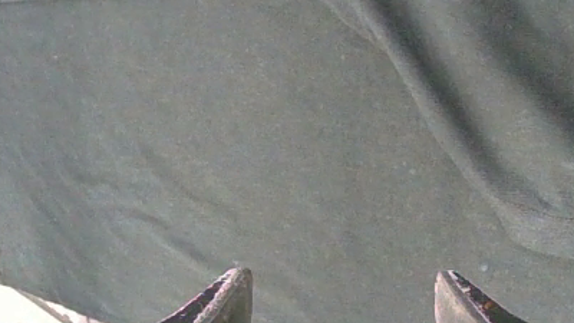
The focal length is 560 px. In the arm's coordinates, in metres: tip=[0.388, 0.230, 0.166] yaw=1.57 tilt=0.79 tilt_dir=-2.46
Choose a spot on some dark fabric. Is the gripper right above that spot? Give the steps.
Dark fabric: pixel (494, 72)
Going straight down, the gripper lands at: (512, 171)
Offset right in the image ≈ -0.012 m
Offset up in the image ≈ 0.046 m
Image right, in the arm's axes = (cos(yaw), sin(yaw)) = (cos(1.57), sin(1.57)) = (0.001, 1.000)
Image up, in the arm's axes = (-sin(yaw), cos(yaw)) = (-1.000, 0.001)
Move = offset right · image right + offset up · image up = -0.012 · (0.001, 1.000) + 0.046 · (-1.000, 0.001) = (-0.046, -0.012) m
Goal = tip + move = (0.388, 0.230) + (-0.046, -0.012) = (0.342, 0.218) m
Length of the move = √((-0.046)² + (-0.012)²) = 0.048 m
Lined up (within 0.02 m)? 0.048 ≥ 0.02, so no
